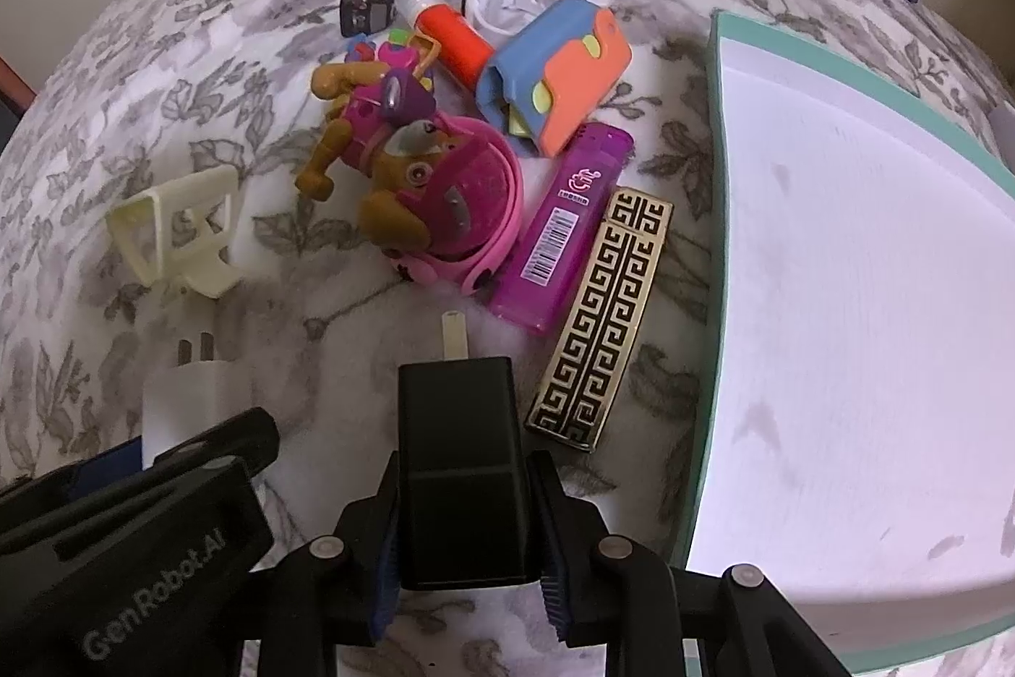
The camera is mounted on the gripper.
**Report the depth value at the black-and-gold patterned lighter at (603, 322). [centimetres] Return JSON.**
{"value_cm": 11.7}

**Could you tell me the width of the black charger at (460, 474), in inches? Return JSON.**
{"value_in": 1.1}

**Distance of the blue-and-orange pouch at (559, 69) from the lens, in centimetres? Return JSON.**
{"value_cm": 12.7}

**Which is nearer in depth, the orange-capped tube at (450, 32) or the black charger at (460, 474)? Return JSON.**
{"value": "black charger"}

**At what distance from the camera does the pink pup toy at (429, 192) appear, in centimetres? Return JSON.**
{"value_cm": 11.2}

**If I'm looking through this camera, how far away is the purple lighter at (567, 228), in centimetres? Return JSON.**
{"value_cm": 13.0}

